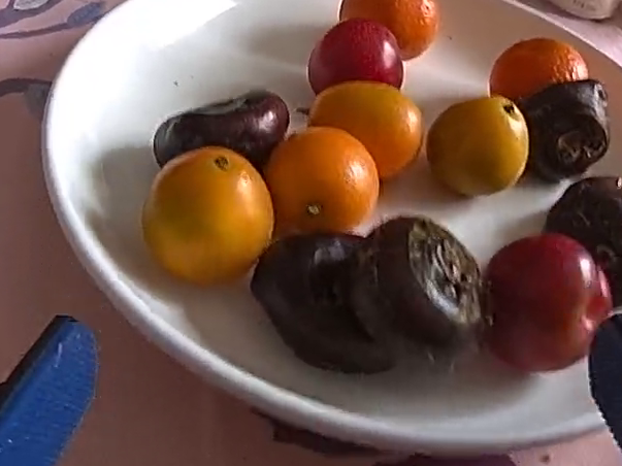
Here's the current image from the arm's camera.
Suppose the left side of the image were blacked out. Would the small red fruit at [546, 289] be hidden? no
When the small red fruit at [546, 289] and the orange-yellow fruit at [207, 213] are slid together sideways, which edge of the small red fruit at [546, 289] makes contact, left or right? left
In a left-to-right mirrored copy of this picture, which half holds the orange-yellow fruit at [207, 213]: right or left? right
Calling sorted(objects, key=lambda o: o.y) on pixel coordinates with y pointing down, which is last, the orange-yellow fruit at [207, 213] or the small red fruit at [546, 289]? the small red fruit
